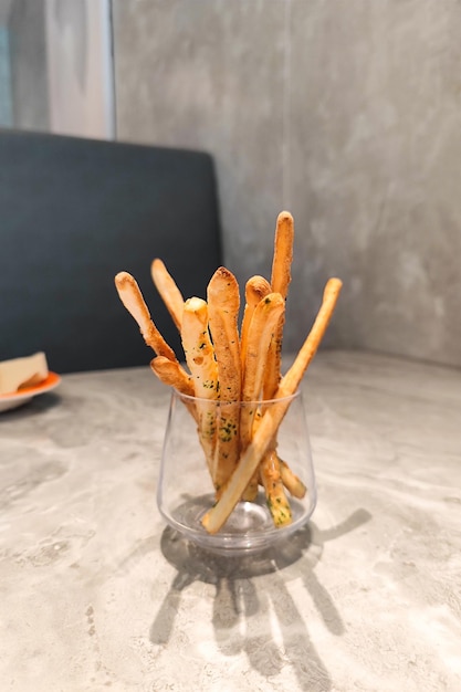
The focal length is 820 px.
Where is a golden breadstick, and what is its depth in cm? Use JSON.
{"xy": [273, 413], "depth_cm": 46.9}
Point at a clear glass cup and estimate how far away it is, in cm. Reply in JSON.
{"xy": [200, 469], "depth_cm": 50.1}
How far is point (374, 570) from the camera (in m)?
0.49
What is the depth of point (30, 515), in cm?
56.6
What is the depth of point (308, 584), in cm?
47.3
